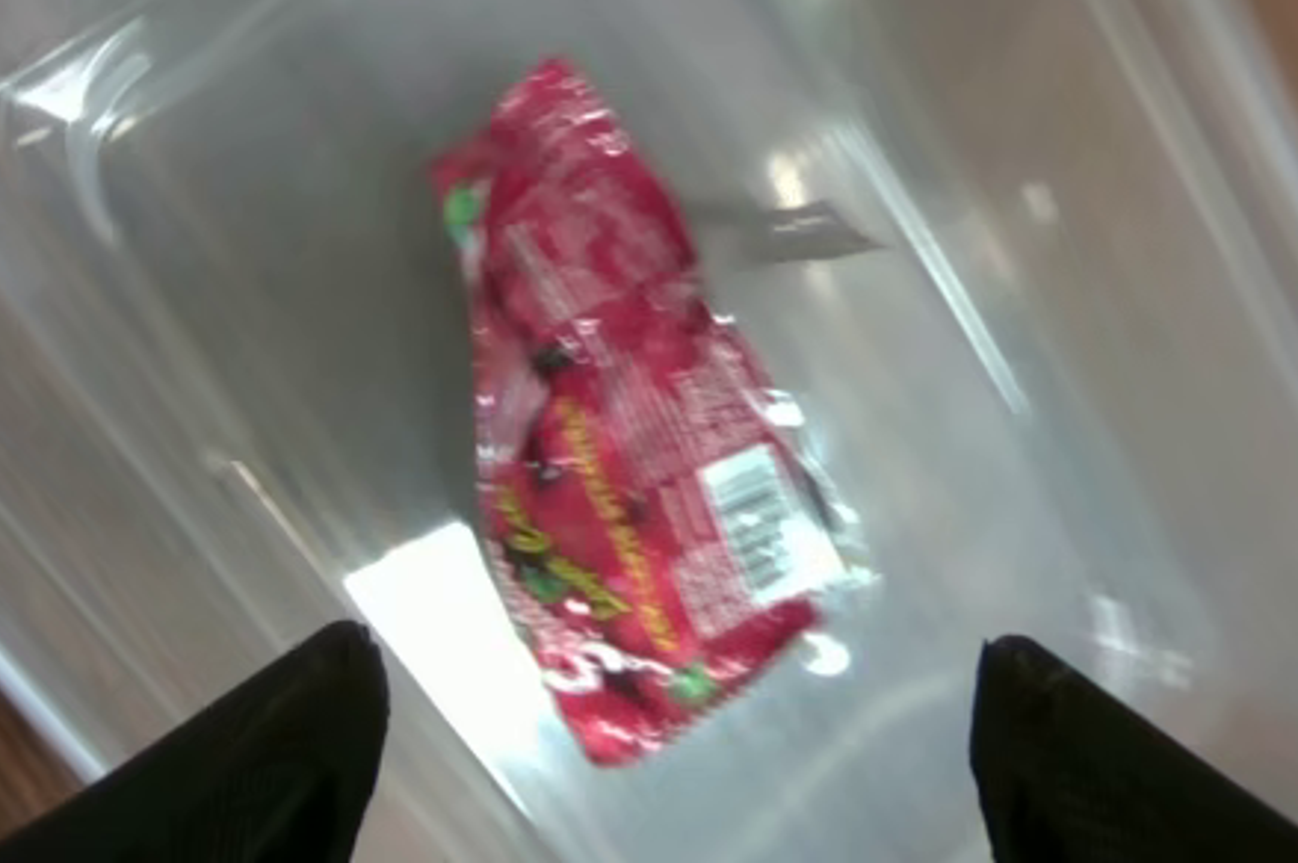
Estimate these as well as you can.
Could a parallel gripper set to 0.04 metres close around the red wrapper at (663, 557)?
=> Nope
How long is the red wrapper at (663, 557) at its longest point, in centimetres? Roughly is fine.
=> At its longest, the red wrapper at (663, 557) measures roughly 12 centimetres.
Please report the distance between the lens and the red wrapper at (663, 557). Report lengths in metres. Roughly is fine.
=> The range from the camera to the red wrapper at (663, 557) is 0.20 metres.
